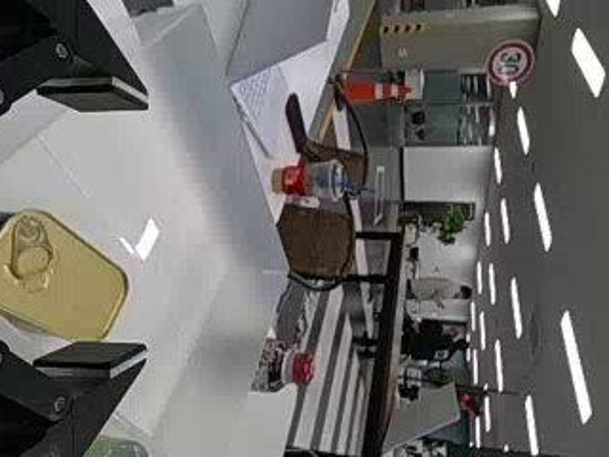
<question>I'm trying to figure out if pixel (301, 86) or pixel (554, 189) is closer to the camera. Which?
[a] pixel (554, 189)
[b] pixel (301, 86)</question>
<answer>b</answer>
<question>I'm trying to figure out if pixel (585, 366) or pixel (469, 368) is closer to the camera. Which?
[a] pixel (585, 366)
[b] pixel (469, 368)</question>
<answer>a</answer>
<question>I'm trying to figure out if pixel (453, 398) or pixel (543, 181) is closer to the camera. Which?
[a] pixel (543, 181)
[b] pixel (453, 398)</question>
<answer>b</answer>
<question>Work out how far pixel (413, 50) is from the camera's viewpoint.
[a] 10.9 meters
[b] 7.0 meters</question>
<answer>b</answer>
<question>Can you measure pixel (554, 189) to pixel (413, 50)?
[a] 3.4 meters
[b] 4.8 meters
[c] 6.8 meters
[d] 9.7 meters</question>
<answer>a</answer>
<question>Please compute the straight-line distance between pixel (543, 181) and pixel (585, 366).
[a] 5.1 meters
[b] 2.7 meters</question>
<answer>b</answer>
